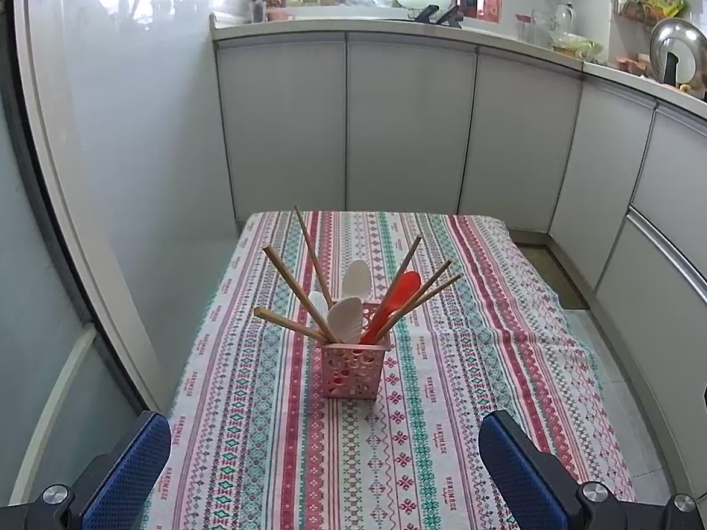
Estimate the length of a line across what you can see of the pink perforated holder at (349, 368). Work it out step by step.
True size ≈ 7.1 cm
Opposite edges: (321, 371), (383, 366)
Size in pixels = sqrt((383 - 321)^2 + (371 - 366)^2) = 62 px
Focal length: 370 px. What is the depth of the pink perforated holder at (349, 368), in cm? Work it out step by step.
Depth = focal length * true size / size in pixels = 370 * 7.1 / 62 = 42.4 cm
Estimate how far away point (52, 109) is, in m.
0.245
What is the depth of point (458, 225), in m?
0.793
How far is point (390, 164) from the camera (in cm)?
115.8
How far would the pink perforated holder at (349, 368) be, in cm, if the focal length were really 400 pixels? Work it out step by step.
Depth = focal length * true size / size in pixels = 400 * 7.1 / 62 = 45.8 cm
